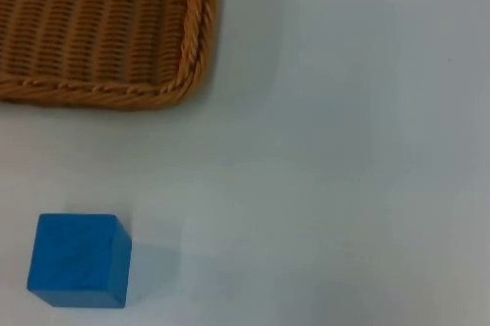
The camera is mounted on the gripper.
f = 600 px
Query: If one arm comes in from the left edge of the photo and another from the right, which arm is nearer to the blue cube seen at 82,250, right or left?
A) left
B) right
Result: A
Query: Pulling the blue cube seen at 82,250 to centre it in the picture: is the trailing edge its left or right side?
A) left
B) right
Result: A
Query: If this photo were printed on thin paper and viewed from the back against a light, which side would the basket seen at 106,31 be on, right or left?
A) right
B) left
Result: A
